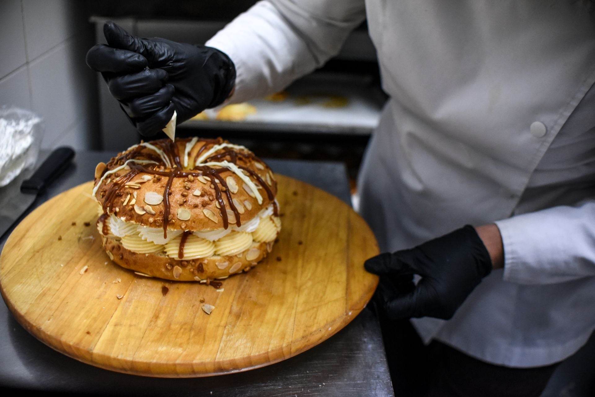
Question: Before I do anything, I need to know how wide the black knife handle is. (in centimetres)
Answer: 2.6cm

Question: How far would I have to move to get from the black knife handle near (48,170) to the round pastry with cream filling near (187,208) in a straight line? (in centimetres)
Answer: 28.4cm

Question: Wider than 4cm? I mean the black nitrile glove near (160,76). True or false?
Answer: true

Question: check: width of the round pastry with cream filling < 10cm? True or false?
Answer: false

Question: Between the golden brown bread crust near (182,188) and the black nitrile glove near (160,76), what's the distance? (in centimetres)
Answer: 11.9cm

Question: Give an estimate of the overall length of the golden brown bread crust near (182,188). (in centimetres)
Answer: 19.1cm

